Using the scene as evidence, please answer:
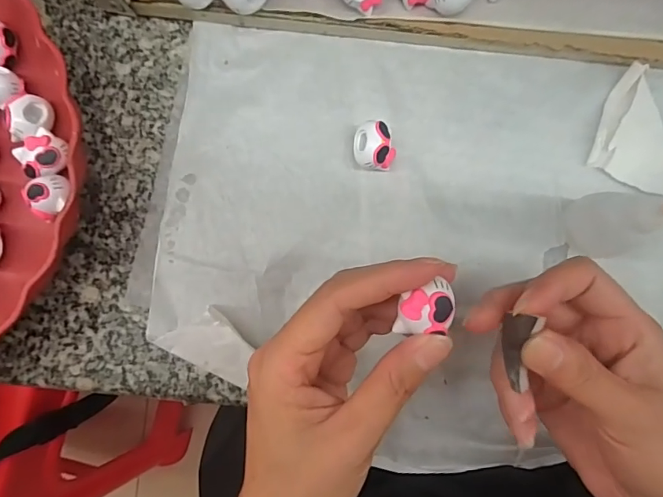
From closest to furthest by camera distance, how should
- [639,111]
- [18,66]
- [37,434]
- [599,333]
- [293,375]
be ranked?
[293,375] → [599,333] → [639,111] → [18,66] → [37,434]

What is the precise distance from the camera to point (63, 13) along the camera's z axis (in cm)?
28.2

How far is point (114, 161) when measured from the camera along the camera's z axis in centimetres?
27.3

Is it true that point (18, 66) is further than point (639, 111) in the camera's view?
Yes

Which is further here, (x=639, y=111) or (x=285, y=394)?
(x=639, y=111)

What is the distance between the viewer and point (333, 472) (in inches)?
6.63

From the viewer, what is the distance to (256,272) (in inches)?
9.80

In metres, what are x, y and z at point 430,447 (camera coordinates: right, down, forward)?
(0.053, 0.107, 0.249)

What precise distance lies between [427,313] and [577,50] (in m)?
0.185

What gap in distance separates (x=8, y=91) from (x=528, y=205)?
292 millimetres

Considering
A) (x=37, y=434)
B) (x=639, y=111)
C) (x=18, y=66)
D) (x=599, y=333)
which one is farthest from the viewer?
(x=37, y=434)

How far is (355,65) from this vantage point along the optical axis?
26.6 centimetres

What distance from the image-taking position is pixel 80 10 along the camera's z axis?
0.281 meters

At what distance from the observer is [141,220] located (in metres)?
0.269

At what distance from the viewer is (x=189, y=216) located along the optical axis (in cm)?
25.1

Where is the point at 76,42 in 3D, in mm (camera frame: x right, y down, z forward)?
(-150, -121, 280)

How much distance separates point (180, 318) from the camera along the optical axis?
24.9 cm

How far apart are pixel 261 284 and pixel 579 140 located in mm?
192

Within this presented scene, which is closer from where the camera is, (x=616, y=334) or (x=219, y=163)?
(x=616, y=334)

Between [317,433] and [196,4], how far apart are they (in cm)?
22.4

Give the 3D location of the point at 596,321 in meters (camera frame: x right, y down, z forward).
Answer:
(0.111, 0.031, 0.189)

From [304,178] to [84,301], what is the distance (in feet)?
0.462
